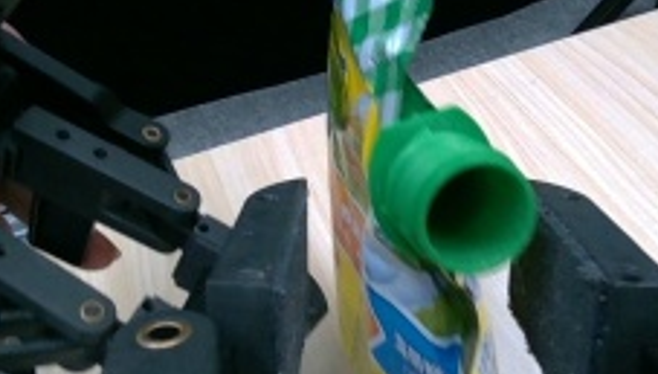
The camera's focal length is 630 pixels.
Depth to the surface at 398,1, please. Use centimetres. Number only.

8.8

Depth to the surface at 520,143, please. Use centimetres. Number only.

35.4

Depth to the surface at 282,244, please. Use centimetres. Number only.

8.0

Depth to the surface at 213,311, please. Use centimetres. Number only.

7.3

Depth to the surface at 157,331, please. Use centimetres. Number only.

6.9

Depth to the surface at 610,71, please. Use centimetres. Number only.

39.2

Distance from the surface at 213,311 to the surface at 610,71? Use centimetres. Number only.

38.3

